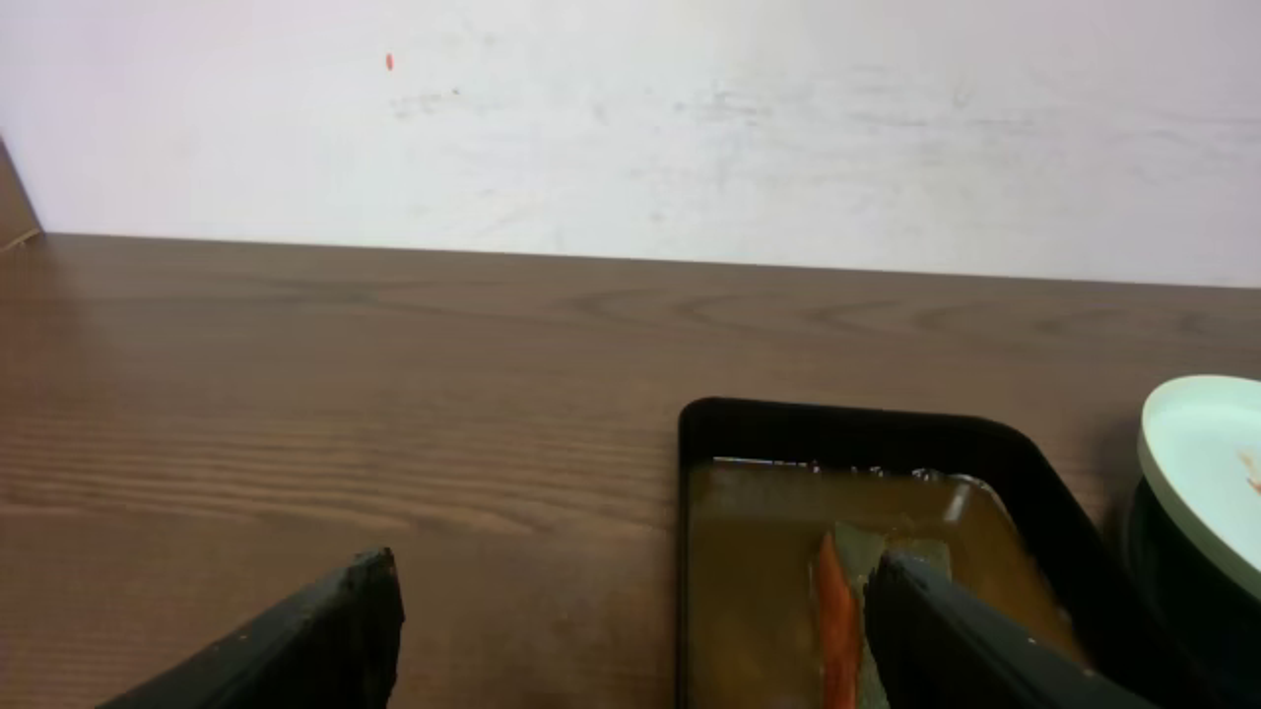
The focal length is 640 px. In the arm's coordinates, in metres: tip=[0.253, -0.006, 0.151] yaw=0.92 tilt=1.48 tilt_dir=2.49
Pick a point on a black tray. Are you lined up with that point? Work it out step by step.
Black tray: at (834, 436)
Going straight down, the gripper lands: below the image
Gap right in the image ~ 0.120 m
Gap up in the image ~ 0.221 m
Image right, in the arm's axes = (cos(yaw), sin(yaw)) = (cos(0.92), sin(0.92)) = (0.606, 0.796)
Image up, in the arm's axes = (-sin(yaw), cos(yaw)) = (-0.796, 0.606)
Move = gap right * image right + gap up * image up = 0.120 * (0.606, 0.796) + 0.221 * (-0.796, 0.606) = (-0.103, 0.229) m
Goal = tip + move = (0.253, -0.006) + (-0.103, 0.229) = (0.150, 0.223) m
Distance to move = sqrt((-0.103)**2 + 0.229**2) = 0.251 m
Lined up (within 0.02 m)? 0.251 >= 0.02, so no
